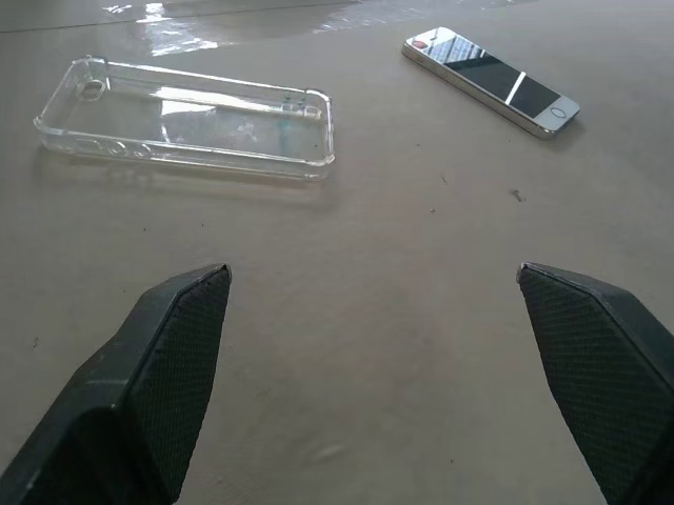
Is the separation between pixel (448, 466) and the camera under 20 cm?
Yes
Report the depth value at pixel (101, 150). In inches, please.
6.5 in
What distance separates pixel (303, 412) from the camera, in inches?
4.9 in
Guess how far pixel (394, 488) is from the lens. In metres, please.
0.116 m
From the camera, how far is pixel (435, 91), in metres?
0.263 m
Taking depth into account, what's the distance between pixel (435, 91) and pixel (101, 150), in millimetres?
195 mm
